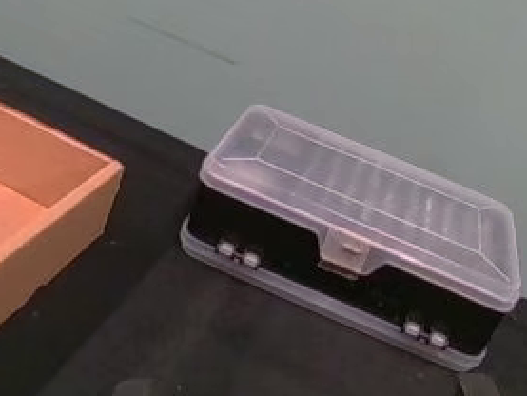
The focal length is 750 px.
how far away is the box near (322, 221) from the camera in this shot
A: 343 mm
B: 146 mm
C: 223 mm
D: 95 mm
A
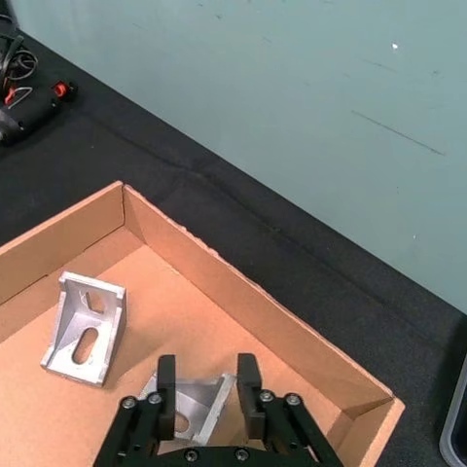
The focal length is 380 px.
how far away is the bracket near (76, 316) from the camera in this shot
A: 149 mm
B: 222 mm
B
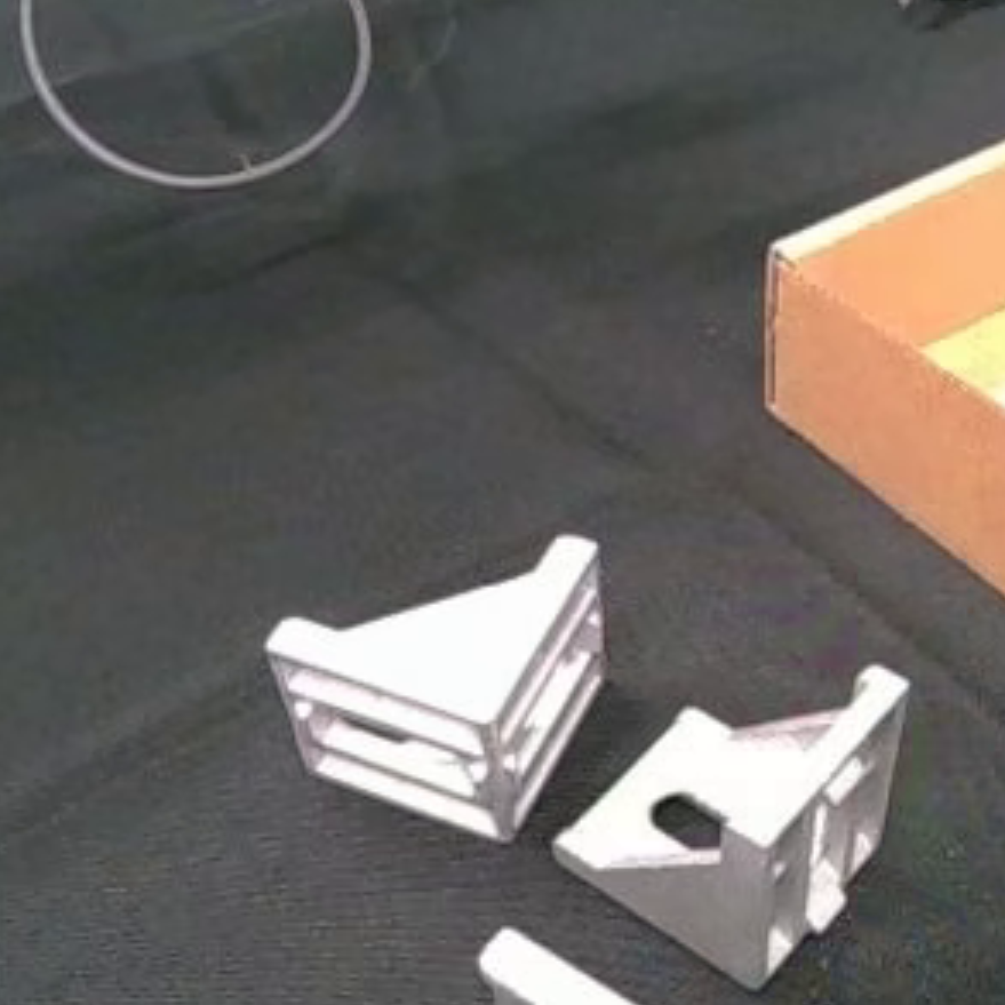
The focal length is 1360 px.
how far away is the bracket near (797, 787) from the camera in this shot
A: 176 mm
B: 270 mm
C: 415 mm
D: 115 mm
A
